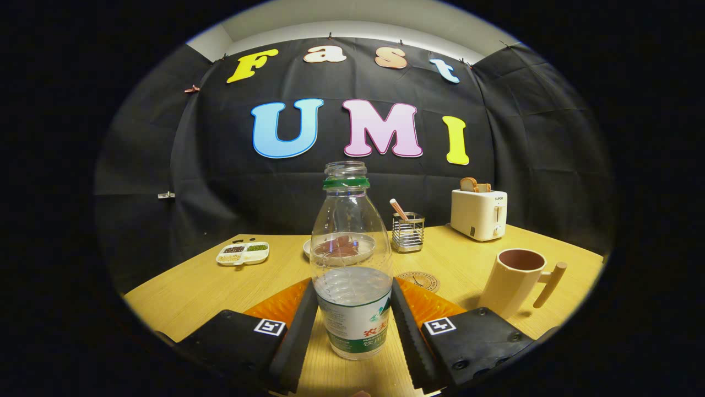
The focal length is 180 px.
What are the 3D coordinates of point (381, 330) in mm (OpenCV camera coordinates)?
(19, 116, 113)

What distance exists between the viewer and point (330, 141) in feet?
2.142

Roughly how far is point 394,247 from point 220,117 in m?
0.945

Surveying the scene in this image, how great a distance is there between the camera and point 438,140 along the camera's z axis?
74.5 cm

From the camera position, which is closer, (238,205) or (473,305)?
(473,305)

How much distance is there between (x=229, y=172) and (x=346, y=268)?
0.738m

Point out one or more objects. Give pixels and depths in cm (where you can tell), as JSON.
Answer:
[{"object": "cup", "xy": [515, 281]}, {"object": "counter", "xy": [182, 298]}, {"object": "bottle", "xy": [351, 264], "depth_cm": 10.4}, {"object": "toaster", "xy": [479, 214], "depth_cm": 45.3}]

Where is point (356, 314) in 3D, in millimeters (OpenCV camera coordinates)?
(-1, 83, 101)

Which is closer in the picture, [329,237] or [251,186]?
[329,237]

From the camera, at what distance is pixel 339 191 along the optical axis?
111mm

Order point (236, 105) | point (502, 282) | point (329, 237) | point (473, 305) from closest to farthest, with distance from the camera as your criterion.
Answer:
point (329, 237) < point (502, 282) < point (473, 305) < point (236, 105)

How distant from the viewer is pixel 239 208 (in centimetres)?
62.5

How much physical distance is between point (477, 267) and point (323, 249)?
1.160ft

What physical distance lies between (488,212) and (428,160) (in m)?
0.404

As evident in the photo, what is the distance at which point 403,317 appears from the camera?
0.278 ft

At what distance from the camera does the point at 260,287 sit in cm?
25.9

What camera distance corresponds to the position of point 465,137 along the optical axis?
78.1cm

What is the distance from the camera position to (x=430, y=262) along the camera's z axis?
0.358 metres
